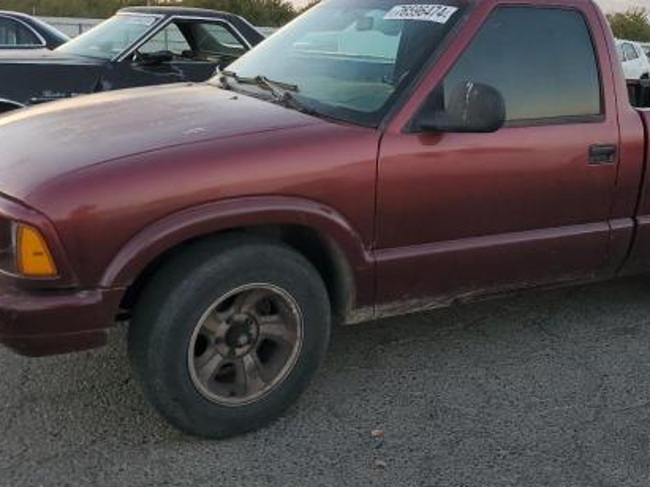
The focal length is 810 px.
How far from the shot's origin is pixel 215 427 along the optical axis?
3.18 metres

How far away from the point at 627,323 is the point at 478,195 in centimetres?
158

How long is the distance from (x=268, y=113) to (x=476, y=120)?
0.87 metres

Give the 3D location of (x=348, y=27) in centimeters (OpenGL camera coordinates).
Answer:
(12, 108, -400)

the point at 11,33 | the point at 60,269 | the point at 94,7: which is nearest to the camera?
the point at 60,269

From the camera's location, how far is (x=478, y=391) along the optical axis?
3679 millimetres

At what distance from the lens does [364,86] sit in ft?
11.6

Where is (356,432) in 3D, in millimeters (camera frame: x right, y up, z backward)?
(132, -767, -3322)

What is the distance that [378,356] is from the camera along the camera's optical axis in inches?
159

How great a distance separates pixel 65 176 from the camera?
284 cm

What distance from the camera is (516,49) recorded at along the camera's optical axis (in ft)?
12.2

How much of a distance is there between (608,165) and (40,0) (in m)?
38.9

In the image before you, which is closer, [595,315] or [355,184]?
[355,184]

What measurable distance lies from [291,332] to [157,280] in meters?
0.59

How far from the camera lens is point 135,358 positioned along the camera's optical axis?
3.05 meters

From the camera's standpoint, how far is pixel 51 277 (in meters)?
2.84

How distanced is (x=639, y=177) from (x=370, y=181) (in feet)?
5.29

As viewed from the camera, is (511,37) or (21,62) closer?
(511,37)

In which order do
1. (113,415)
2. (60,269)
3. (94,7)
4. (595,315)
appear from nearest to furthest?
(60,269) < (113,415) < (595,315) < (94,7)

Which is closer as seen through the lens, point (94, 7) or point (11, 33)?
point (11, 33)

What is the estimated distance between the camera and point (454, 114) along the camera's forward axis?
10.7 feet

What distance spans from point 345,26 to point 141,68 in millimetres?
3412

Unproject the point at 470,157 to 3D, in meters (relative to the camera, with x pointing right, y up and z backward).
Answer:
(0.64, 0.38, -3.48)
